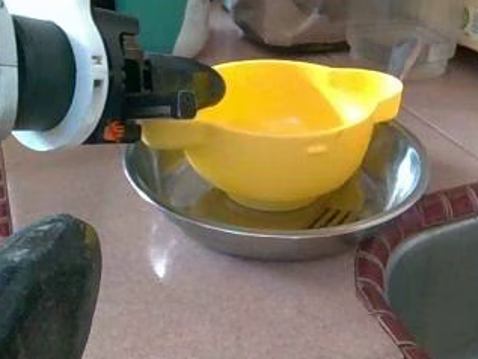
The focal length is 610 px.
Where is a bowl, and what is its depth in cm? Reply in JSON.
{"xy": [302, 136], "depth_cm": 29.3}
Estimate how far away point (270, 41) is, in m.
0.52
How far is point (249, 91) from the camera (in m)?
0.37
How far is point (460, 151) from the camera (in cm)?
39.4
